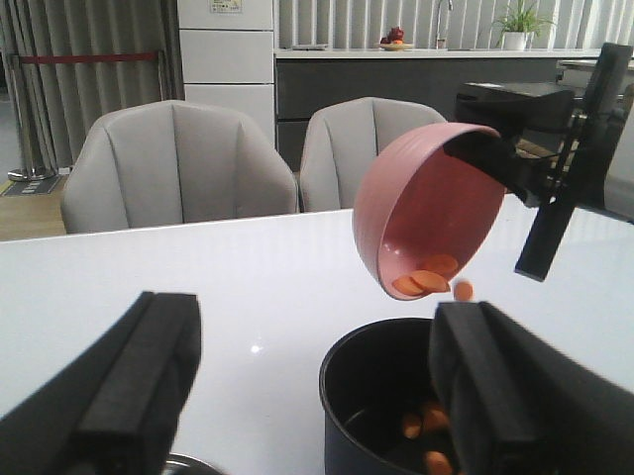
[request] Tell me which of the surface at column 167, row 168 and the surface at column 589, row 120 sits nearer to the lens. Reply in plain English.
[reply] Looks like the surface at column 589, row 120.
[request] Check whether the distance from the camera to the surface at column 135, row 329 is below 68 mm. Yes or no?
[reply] no
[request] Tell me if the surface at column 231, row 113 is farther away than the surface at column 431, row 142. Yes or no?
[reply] yes
